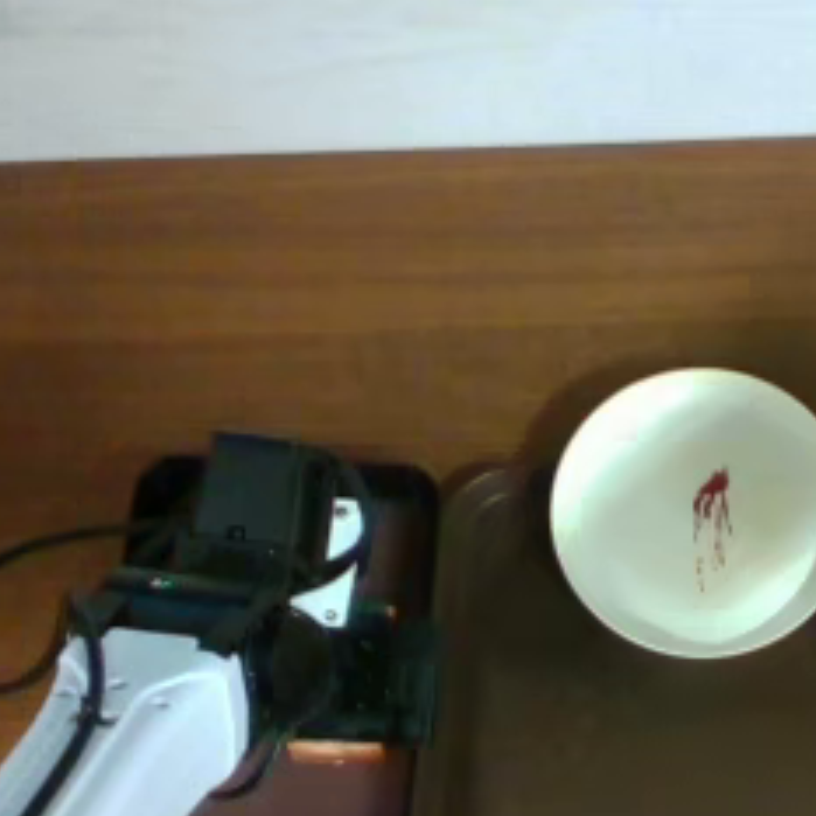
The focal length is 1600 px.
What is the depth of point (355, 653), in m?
0.805
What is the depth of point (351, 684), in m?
0.803
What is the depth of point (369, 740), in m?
0.800
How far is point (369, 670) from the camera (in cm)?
80.4
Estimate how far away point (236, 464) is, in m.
0.690
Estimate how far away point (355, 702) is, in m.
0.802
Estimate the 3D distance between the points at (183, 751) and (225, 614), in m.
0.065
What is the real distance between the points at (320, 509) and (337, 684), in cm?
10.9
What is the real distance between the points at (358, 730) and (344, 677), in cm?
2.7
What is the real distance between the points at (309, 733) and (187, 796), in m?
0.215
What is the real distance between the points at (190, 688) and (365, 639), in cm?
22.6
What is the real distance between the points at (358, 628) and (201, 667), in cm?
21.9
